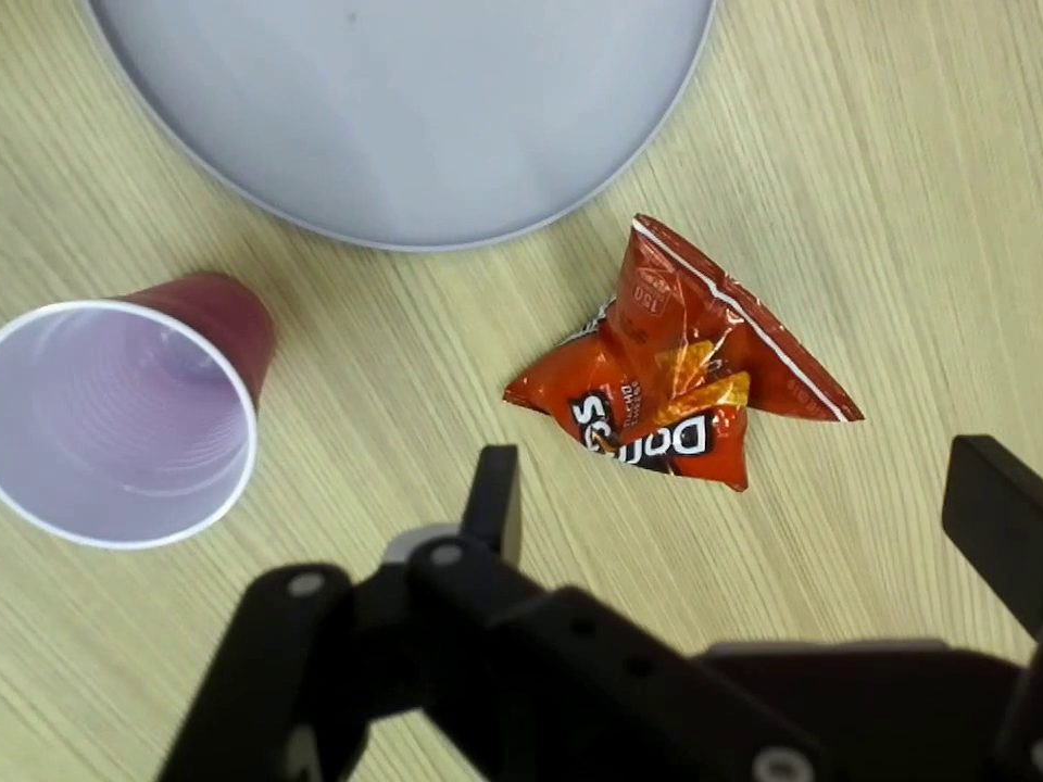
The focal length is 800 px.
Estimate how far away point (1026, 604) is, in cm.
13.4
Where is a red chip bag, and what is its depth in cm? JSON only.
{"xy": [682, 379], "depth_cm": 32.1}
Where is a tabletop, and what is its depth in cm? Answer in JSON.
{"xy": [970, 217], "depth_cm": 41.4}
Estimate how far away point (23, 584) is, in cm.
40.9
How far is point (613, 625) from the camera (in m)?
0.093
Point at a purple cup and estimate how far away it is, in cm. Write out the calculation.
Position in the image: (112, 424)
Endpoints: (100, 300), (154, 546)
Span in the image = sqrt((154 - 100)^2 + (546 - 300)^2) = 252 px
Actual span ≈ 9.6 cm
Distance = focal length * actual span / span in the image = 800 * 9.6 / 252 = 30.5 cm
